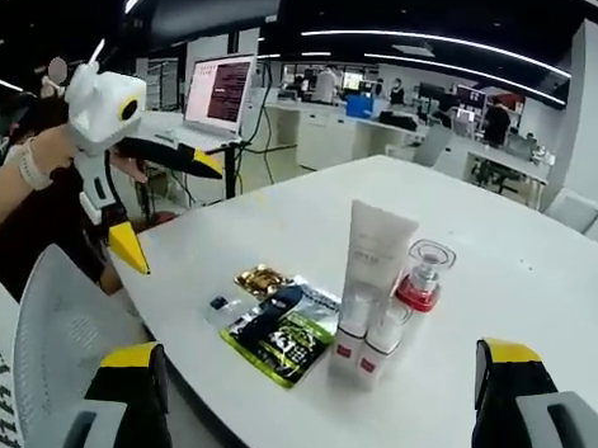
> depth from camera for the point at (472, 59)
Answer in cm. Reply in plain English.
It's roughly 354 centimetres from the lens.
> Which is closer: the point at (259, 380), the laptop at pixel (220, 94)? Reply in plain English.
The point at (259, 380) is closer to the camera.
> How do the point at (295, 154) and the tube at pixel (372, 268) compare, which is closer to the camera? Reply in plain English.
the tube at pixel (372, 268)
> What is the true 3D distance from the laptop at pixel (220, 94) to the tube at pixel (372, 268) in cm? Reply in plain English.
My estimate is 69 centimetres.
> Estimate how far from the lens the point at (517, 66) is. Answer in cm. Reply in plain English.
297 centimetres, roughly.
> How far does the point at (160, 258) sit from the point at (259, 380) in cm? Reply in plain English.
They're about 29 centimetres apart.
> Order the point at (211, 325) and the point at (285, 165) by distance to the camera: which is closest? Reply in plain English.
I'd say the point at (211, 325).
